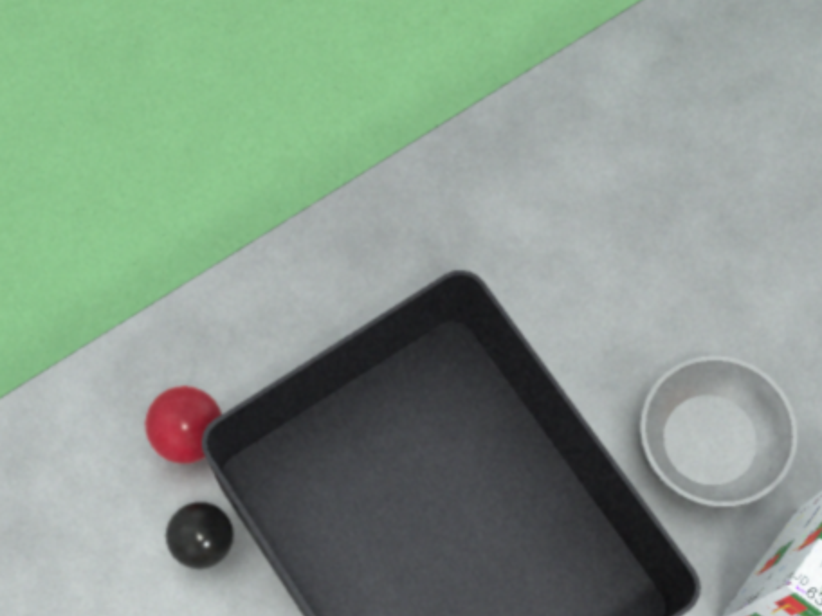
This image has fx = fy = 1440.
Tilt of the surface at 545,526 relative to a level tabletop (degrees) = 0
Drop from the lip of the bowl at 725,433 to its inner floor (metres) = 0.025
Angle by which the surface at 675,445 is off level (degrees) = 2
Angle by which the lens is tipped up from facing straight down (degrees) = 20
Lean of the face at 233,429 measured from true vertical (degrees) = 0
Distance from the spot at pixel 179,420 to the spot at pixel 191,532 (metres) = 0.070
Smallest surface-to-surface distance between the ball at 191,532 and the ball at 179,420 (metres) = 0.026
